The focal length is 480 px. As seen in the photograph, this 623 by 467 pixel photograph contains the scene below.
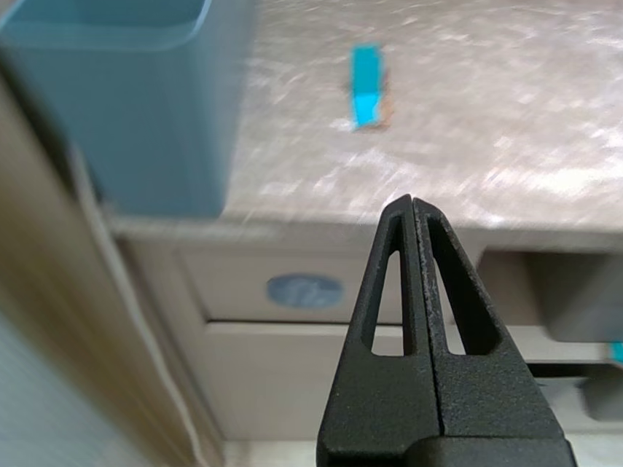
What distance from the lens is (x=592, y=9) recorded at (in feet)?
2.464

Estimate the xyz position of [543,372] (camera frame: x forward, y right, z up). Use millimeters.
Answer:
(906, 464, -279)

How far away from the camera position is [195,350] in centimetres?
77.4

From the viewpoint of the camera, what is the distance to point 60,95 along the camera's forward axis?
0.336 meters

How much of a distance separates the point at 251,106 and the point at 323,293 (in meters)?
0.260

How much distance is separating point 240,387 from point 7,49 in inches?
28.06

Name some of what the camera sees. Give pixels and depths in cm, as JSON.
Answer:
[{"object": "turquoise-and-tan scrap", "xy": [366, 96], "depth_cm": 57.0}, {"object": "built-in trash bin", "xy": [306, 291], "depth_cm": 64.7}]

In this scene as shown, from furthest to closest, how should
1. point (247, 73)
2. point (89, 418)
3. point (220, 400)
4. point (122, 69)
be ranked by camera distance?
point (220, 400) > point (89, 418) > point (247, 73) > point (122, 69)

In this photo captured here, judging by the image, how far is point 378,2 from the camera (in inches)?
28.92

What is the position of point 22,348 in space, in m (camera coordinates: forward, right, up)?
(0.527, -0.292, -0.118)

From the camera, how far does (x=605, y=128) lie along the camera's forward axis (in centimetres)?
55.0

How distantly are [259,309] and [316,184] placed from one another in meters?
0.278

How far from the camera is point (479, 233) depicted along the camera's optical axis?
0.463m

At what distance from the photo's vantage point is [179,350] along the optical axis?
2.542 feet

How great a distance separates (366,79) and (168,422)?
706 mm

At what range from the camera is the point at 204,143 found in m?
0.383

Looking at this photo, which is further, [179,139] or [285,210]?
[285,210]

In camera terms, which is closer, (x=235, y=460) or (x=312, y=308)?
(x=312, y=308)
